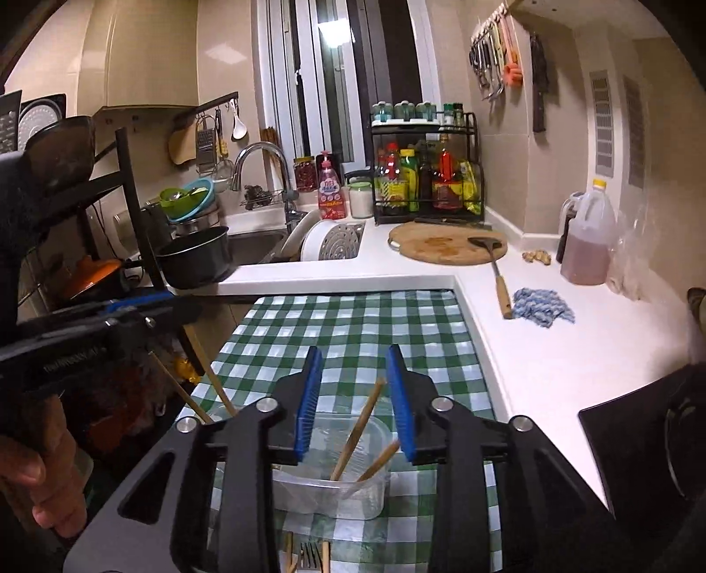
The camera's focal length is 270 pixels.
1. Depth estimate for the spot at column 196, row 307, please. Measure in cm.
The camera is 14.3 cm from the spot at column 196, row 307.
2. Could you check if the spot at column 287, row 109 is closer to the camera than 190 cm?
yes
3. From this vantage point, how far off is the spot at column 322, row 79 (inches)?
I'd say 36.7 in.
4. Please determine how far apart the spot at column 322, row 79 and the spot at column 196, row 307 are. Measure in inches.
They're about 48.2 in apart.
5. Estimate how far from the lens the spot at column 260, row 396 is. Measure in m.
0.390 m.
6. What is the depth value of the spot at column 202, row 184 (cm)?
I'd estimate 105.6 cm.
